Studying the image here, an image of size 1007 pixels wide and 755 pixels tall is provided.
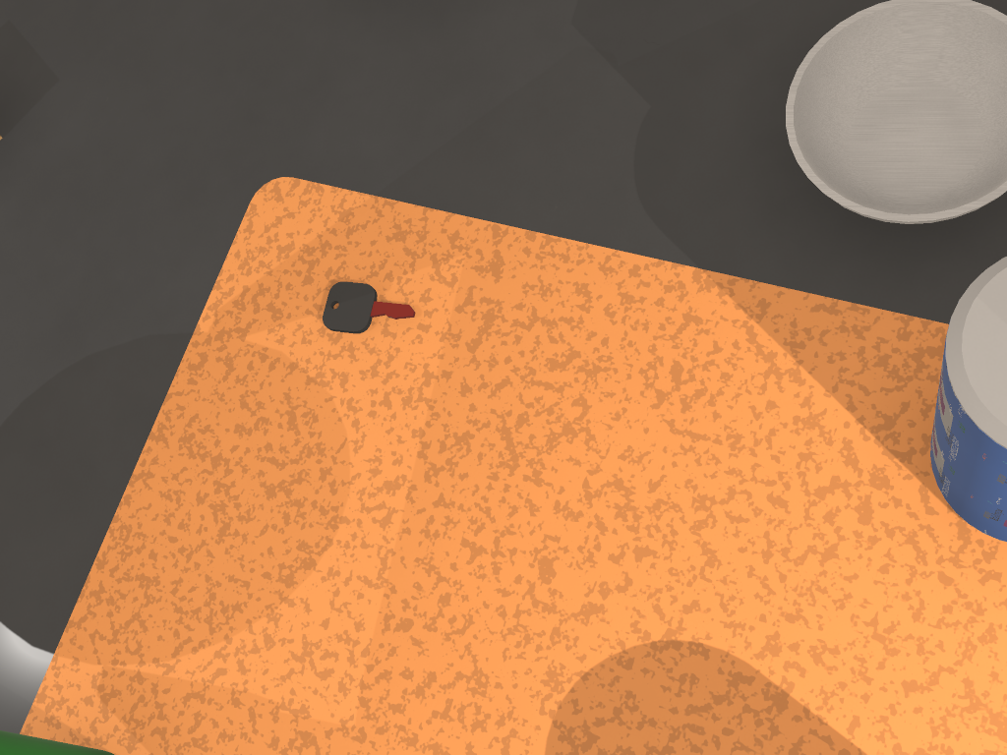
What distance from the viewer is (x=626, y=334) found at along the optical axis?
48.7 cm

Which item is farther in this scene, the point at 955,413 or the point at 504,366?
the point at 504,366

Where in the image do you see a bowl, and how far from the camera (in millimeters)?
(906, 110), 477 millimeters

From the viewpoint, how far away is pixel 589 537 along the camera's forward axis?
465mm

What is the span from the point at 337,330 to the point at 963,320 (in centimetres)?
28.5

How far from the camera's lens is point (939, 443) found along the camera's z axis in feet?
1.272

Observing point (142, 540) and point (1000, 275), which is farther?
point (142, 540)

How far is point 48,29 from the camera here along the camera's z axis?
644 mm

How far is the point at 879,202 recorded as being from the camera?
1.521 ft

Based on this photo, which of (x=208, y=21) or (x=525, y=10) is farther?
(x=208, y=21)

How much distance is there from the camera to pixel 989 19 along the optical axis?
0.453m

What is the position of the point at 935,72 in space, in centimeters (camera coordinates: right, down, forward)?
(17.6, -12.4, 47.6)

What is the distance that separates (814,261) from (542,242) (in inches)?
4.58

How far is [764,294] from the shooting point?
18.69 inches

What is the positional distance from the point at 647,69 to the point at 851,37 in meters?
0.092

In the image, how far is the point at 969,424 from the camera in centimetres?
32.7

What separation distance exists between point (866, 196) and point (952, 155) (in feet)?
0.123

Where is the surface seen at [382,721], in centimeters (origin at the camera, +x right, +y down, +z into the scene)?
(-4.8, 13.7, 46.6)
